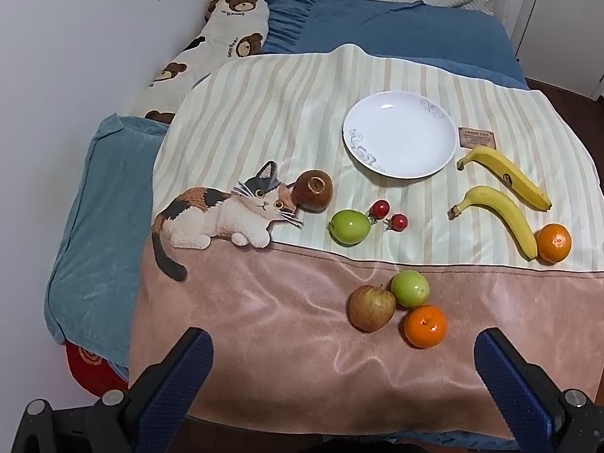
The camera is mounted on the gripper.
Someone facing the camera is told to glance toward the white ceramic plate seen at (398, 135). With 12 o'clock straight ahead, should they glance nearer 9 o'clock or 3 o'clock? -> 9 o'clock.
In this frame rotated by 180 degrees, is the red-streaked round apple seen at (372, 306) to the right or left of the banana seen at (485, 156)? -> Right.
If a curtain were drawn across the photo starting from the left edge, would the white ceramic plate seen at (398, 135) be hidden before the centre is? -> No.
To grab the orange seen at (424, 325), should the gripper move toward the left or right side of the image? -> Right.
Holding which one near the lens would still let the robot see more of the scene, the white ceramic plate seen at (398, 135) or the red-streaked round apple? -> The red-streaked round apple.
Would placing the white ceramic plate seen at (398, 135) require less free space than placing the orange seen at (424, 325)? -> No.
